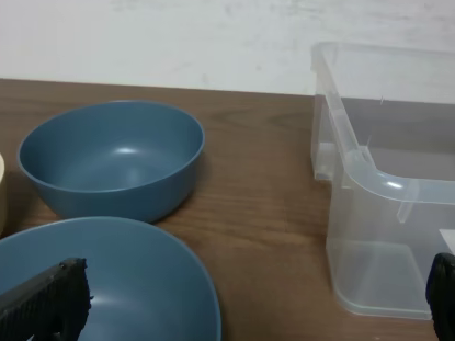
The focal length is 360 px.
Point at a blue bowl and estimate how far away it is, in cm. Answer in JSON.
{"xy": [109, 157], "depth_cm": 40.4}
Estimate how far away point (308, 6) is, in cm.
54.0
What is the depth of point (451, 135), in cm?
46.0
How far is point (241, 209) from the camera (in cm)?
36.1
